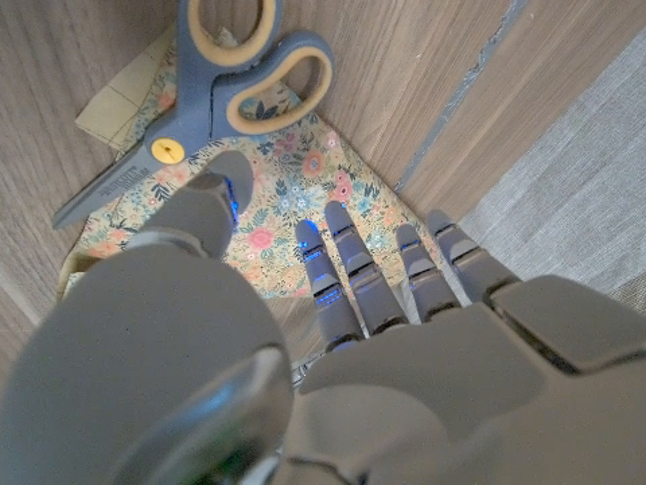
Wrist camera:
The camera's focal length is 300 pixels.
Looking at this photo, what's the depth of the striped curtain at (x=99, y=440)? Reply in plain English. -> The camera can't see the striped curtain from here.
What depth would a depth sensor at the camera report for the floral paper at (x=283, y=189)? Reply in plain English. -> 9.7 in, roughly.
